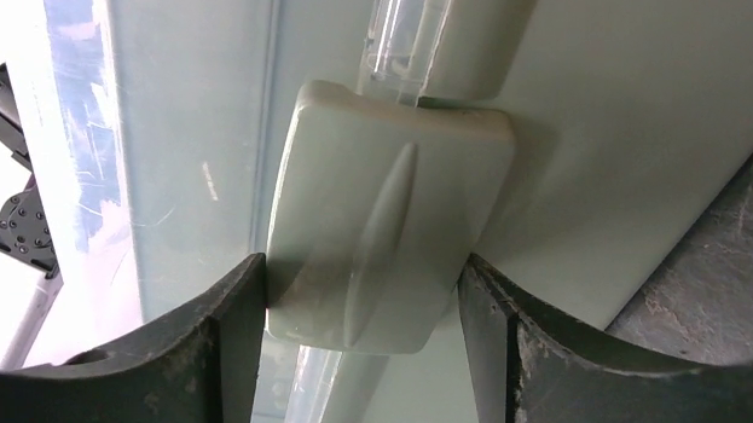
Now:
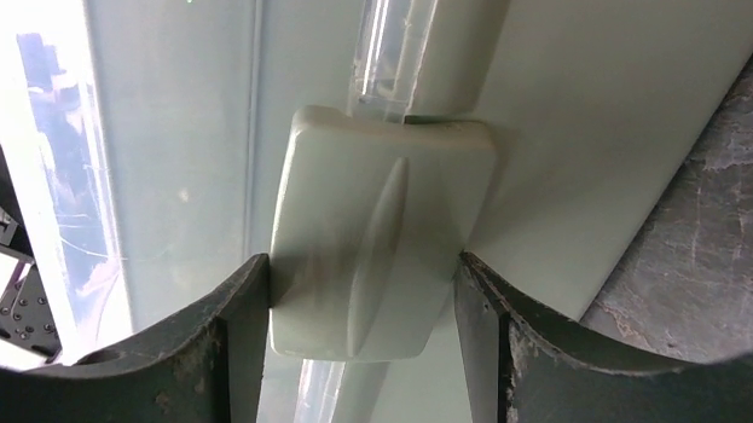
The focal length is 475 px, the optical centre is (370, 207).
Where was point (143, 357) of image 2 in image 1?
on the gripper
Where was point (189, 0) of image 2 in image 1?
out of view
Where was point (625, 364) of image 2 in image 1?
on the gripper
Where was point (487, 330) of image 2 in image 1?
on the gripper
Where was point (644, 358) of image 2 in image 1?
on the gripper
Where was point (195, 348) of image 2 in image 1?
on the gripper
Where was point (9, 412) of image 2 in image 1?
on the gripper
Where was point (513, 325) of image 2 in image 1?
on the gripper
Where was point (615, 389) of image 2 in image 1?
on the gripper
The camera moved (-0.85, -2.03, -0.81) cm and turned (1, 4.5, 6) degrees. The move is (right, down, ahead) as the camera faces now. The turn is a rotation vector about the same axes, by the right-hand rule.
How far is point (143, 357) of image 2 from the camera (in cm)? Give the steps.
In image 1: it moves with the camera, so can't triangulate
Estimated depth ≈ 7.2 cm
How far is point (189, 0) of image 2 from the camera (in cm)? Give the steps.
In image 1: out of view, so can't triangulate
Estimated depth ≈ 12.8 cm
